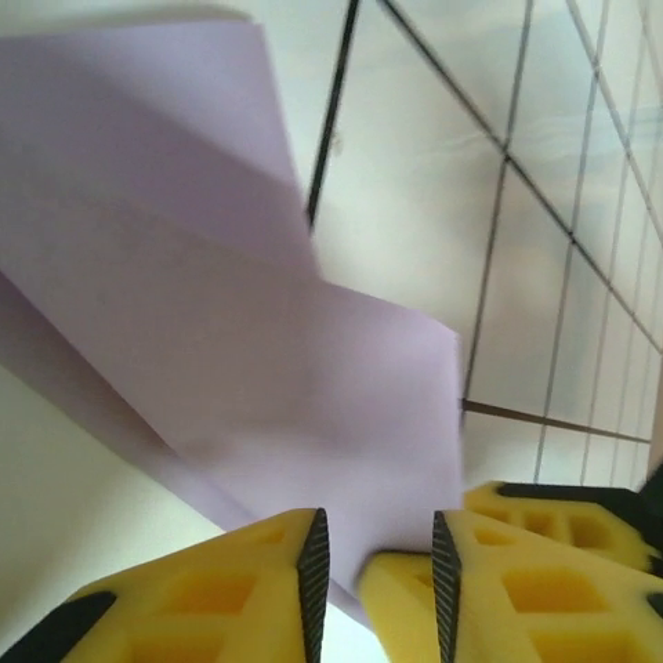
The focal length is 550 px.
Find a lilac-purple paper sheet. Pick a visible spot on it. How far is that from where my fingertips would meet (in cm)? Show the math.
Where the fingertips would meet: pixel (381, 533), depth ≈ 9.4 cm
Lilac-purple paper sheet: pixel (113, 165), depth ≈ 8.9 cm
Forward = object depth − fingertip depth = 8.9 − 9.4 = -0.5 cm
Right of the fingertips ≈ -4.4 cm
Down from the fingertips ≈ -6.2 cm
Straight-line distance = √(forward² + right² + down²) = √((-0.5)² + (-4.4)² + (-6.2)²) = 7.6 cm
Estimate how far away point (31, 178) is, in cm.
7.9
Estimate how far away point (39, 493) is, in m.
0.084
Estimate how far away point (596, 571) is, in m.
0.069
